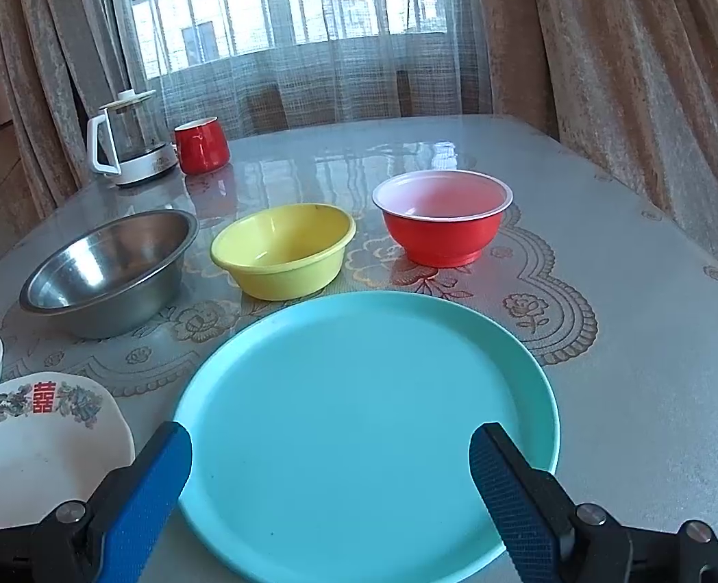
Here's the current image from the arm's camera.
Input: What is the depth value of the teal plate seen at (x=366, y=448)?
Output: 202 millimetres
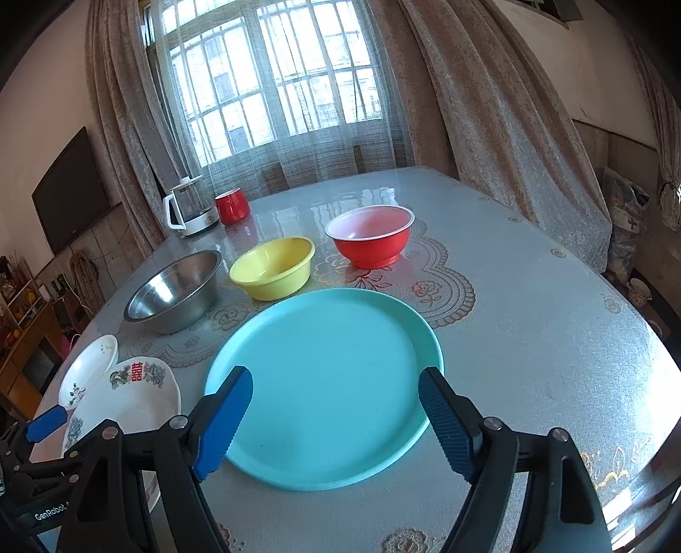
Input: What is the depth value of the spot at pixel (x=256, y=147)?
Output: 1019 millimetres
